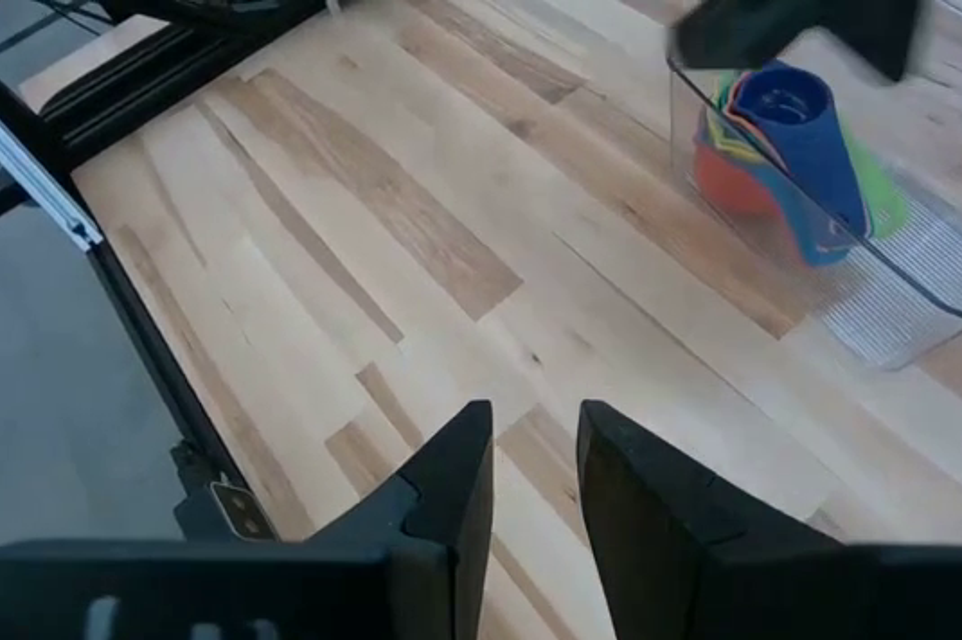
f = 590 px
For alignment with the measuring cups located at (781, 133), would you move the gripper left or right? Tell me briefly.
Easy: right.

What's the range from the camera to the measuring cups located at (781, 133)? Tell me briefly.
Estimated at 33.8 centimetres.

Is the measuring cups located at (781, 133) higher or lower than the gripper's aim point in the wrist camera, and by what distance? Answer in a sentence.
I'd say 4.2 centimetres up.

